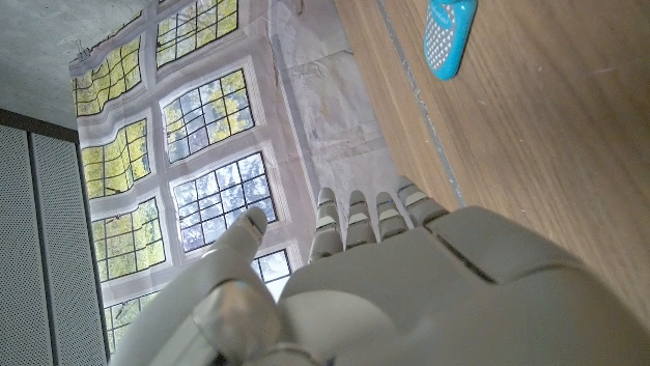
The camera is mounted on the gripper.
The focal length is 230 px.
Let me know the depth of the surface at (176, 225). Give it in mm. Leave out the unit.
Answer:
598
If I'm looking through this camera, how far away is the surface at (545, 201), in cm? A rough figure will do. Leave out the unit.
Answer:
15
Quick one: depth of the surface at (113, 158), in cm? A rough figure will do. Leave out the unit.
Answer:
70
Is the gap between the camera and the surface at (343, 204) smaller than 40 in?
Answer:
yep
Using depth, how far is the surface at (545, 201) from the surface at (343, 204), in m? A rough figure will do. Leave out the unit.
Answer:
0.40
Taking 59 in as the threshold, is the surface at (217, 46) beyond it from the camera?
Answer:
nope
